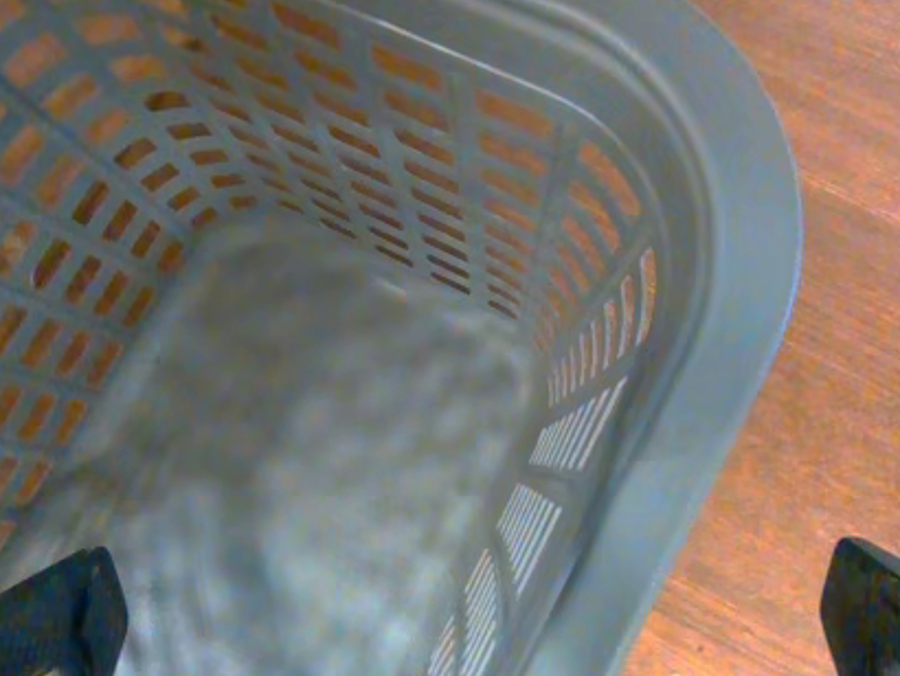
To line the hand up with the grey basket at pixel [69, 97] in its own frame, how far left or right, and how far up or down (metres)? left 0.179 metres, then up 0.028 metres
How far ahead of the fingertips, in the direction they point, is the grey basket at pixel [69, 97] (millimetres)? 250 millimetres
